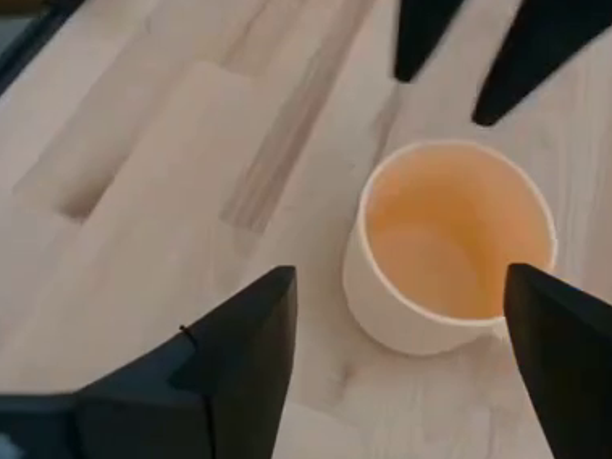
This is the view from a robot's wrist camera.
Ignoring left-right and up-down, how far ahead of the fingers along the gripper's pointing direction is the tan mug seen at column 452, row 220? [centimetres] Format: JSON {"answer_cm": 17.9}
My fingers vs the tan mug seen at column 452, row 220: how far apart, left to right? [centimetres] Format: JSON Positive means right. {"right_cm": 4.8}
